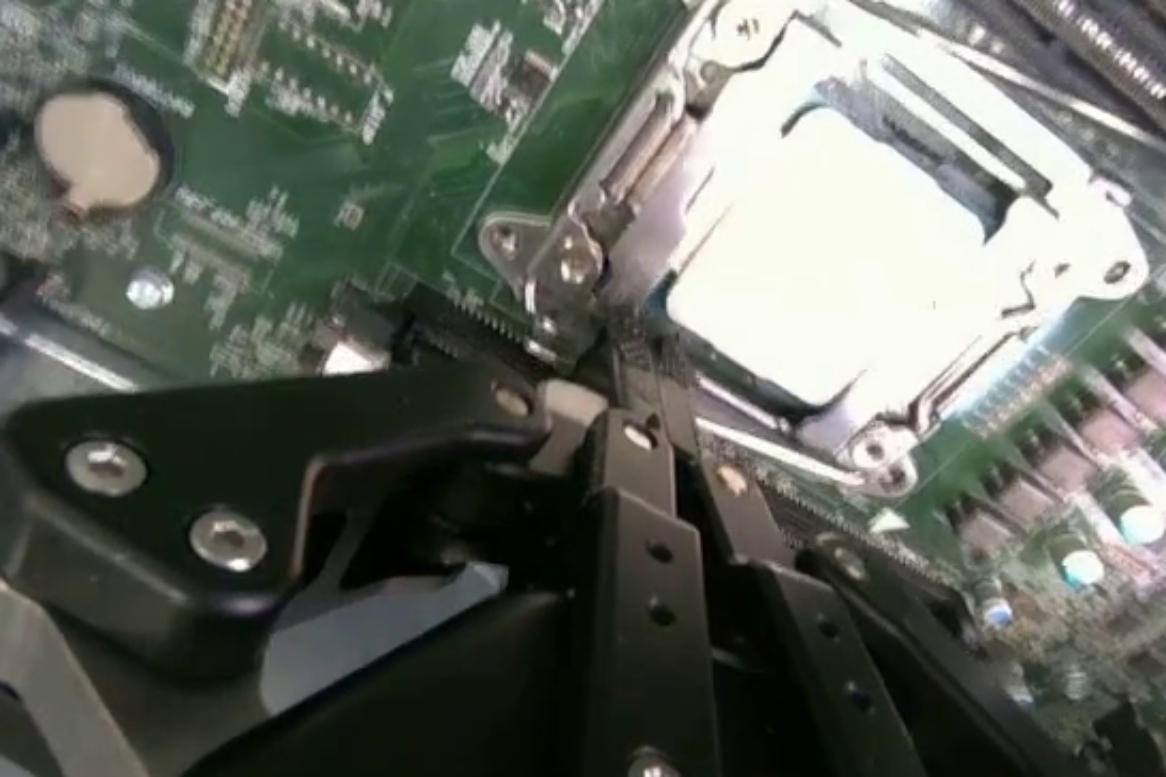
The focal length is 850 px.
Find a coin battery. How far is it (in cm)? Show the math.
Position in the image: (97, 150)
Edge pixels: (47, 172), (160, 115)
Size in pixels = √((160 - 47)² + (172 - 115)²) = 127 px
True size ≈ 2.2 cm
Depth = focal length · true size / size in pixels = 850 · 2.2 / 127 = 14.7 cm
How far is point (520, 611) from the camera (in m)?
0.084
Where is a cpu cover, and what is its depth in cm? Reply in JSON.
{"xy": [865, 35], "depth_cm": 12.8}
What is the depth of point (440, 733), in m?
0.067
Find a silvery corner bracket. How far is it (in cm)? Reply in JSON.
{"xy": [560, 261], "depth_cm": 14.7}
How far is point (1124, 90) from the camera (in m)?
0.132
